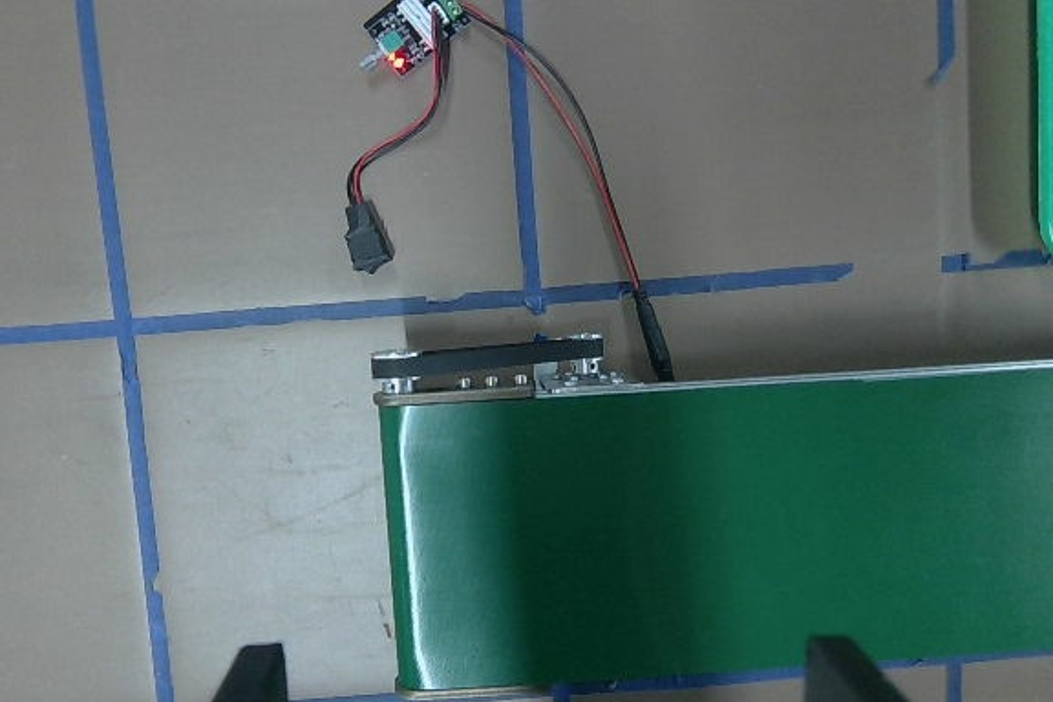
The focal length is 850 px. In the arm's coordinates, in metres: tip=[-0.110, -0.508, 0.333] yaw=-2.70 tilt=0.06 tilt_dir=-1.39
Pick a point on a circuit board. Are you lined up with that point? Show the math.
Circuit board: pixel (401, 26)
Going straight down, the gripper lands at: (494, 437)
Gap right in the picture: about -0.046 m
Gap up in the picture: about 0.222 m
Picture right, in the arm's axes = (cos(yaw), sin(yaw)) = (cos(-2.70), sin(-2.70)) = (-0.904, -0.427)
Picture up, in the arm's axes = (-sin(yaw), cos(yaw)) = (0.427, -0.904)
Move = gap right * picture right + gap up * picture up = -0.046 * (-0.904, -0.427) + 0.222 * (0.427, -0.904) = (0.136, -0.181) m
Goal = tip + move = (-0.110, -0.508) + (0.136, -0.181) = (0.026, -0.689) m
Distance to move = sqrt(0.136^2 + (-0.181)^2) = 0.226 m
Lined up (within 0.02 m)? 0.226 >= 0.02, so no
